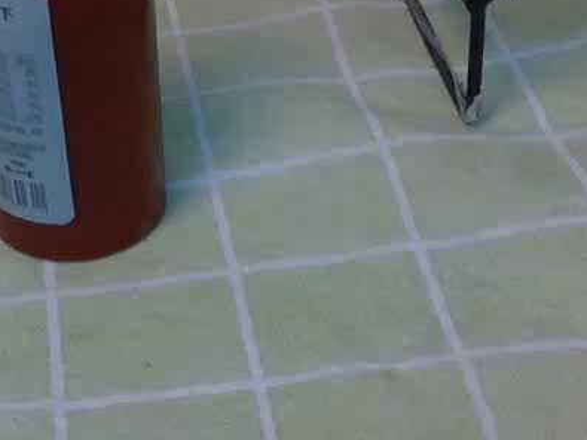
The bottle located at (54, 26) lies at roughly 30.3 centimetres from the camera.
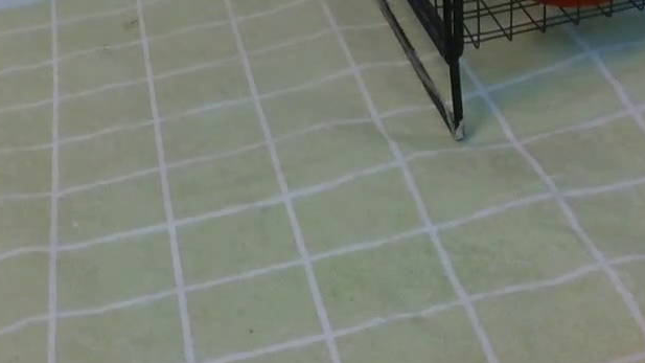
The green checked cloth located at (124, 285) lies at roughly 35.0 centimetres from the camera.
